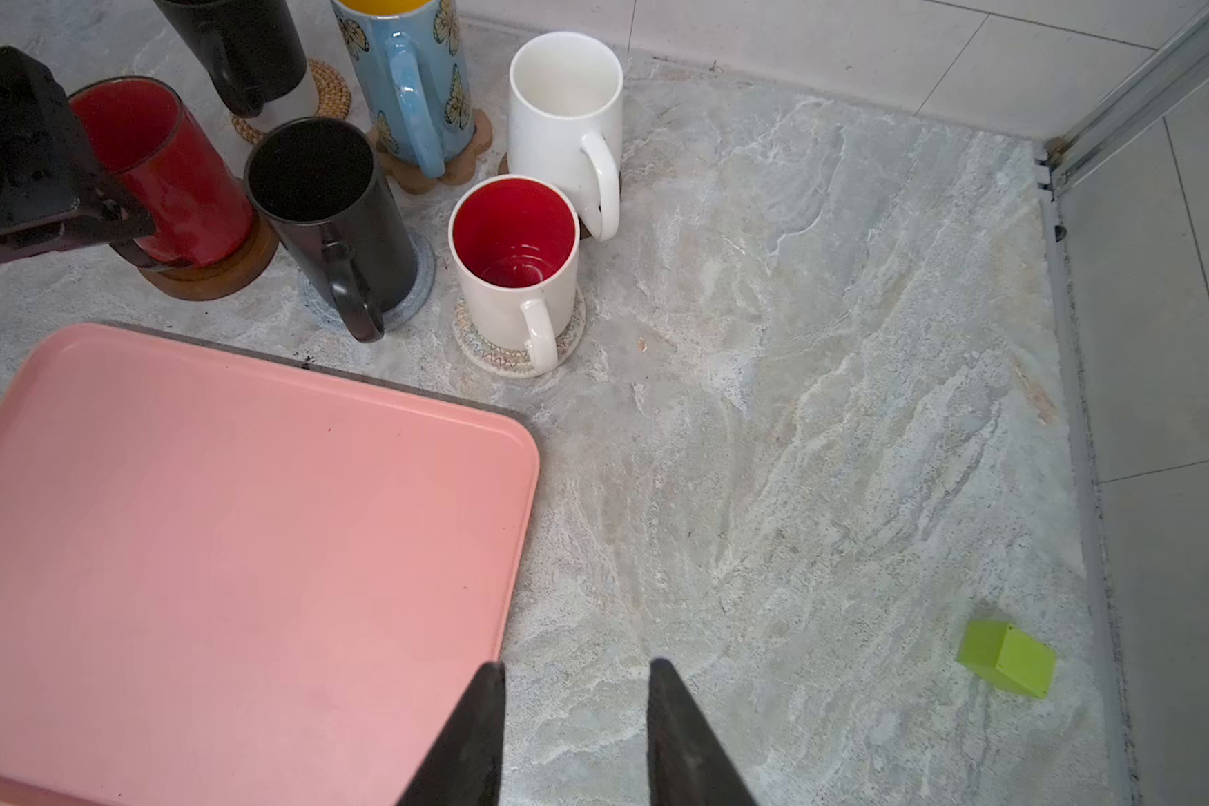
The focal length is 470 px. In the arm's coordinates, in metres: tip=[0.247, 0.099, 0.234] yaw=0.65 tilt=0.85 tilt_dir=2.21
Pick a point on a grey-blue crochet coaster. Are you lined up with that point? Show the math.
Grey-blue crochet coaster: at (421, 278)
Going straight down, the gripper lands at: (555, 644)
Offset right in the image ≈ -0.111 m
Offset up in the image ≈ 0.256 m
Image right, in the arm's axes = (cos(yaw), sin(yaw)) = (cos(0.65), sin(0.65)) = (0.796, 0.605)
Image up, in the arm's axes = (-sin(yaw), cos(yaw)) = (-0.605, 0.796)
Move = offset right × image right + offset up × image up = -0.111 × (0.796, 0.605) + 0.256 × (-0.605, 0.796) = (-0.243, 0.137) m
Goal = tip + move = (0.247, 0.099) + (-0.243, 0.137) = (0.004, 0.236) m
Distance to move = √((-0.243)² + 0.137²) = 0.279 m
Lined up (within 0.02 m)? 0.279 ≥ 0.02, so no
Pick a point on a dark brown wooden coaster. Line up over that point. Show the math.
Dark brown wooden coaster: at (214, 268)
Going straight down, the gripper lands at: (555, 644)
Offset right in the image ≈ -0.267 m
Offset up in the image ≈ 0.255 m
Image right, in the arm's axes = (cos(yaw), sin(yaw)) = (cos(0.65), sin(0.65)) = (0.796, 0.605)
Image up, in the arm's axes = (-sin(yaw), cos(yaw)) = (-0.605, 0.796)
Move = offset right × image right + offset up × image up = -0.267 × (0.796, 0.605) + 0.255 × (-0.605, 0.796) = (-0.367, 0.041) m
Goal = tip + move = (0.247, 0.099) + (-0.367, 0.041) = (-0.120, 0.140) m
Distance to move = √((-0.367)² + 0.041²) = 0.369 m
Already lined up (within 0.02 m)? 0.369 ≥ 0.02, so no
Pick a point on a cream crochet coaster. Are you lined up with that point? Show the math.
Cream crochet coaster: at (487, 351)
Going straight down, the gripper lands at: (555, 644)
Offset right in the image ≈ -0.054 m
Offset up in the image ≈ 0.195 m
Image right, in the arm's axes = (cos(yaw), sin(yaw)) = (cos(0.65), sin(0.65)) = (0.796, 0.605)
Image up, in the arm's axes = (-sin(yaw), cos(yaw)) = (-0.605, 0.796)
Move = offset right × image right + offset up × image up = -0.054 × (0.796, 0.605) + 0.195 × (-0.605, 0.796) = (-0.161, 0.123) m
Goal = tip + move = (0.247, 0.099) + (-0.161, 0.123) = (0.086, 0.222) m
Distance to move = √((-0.161)² + 0.123²) = 0.203 m
Lined up (within 0.02 m)? 0.203 ≥ 0.02, so no
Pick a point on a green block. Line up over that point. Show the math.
Green block: at (1006, 658)
Going straight down, the gripper lands at: (555, 644)
Offset right in the image ≈ 0.275 m
Offset up in the image ≈ -0.007 m
Image right, in the arm's axes = (cos(yaw), sin(yaw)) = (cos(0.65), sin(0.65)) = (0.796, 0.605)
Image up, in the arm's axes = (-sin(yaw), cos(yaw)) = (-0.605, 0.796)
Move = offset right × image right + offset up × image up = 0.275 × (0.796, 0.605) + (-0.007) × (-0.605, 0.796) = (0.223, 0.161) m
Goal = tip + move = (0.247, 0.099) + (0.223, 0.161) = (0.470, 0.260) m
Distance to move = √(0.223² + 0.161²) = 0.275 m
Already lined up (within 0.02 m)? 0.275 ≥ 0.02, so no
